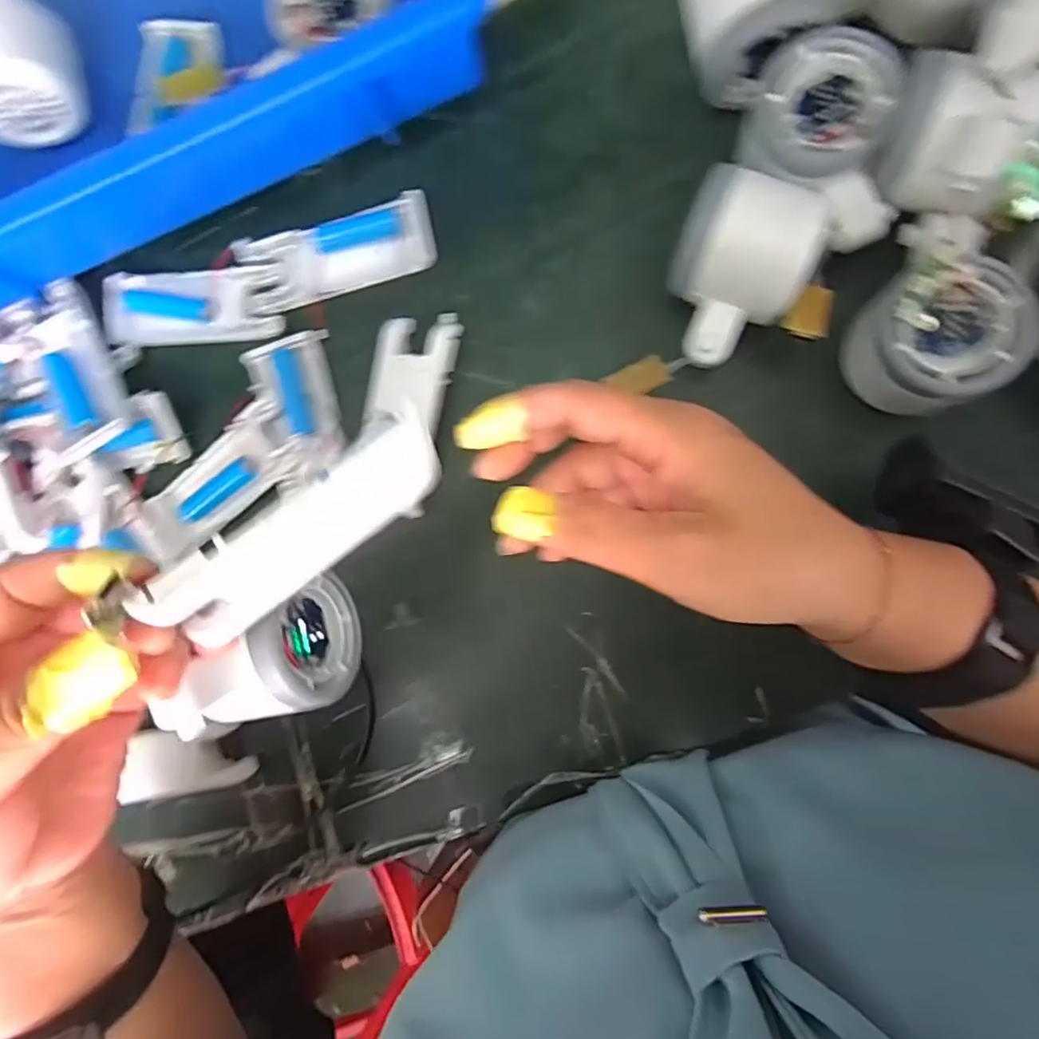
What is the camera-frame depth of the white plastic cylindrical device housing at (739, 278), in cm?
29.1
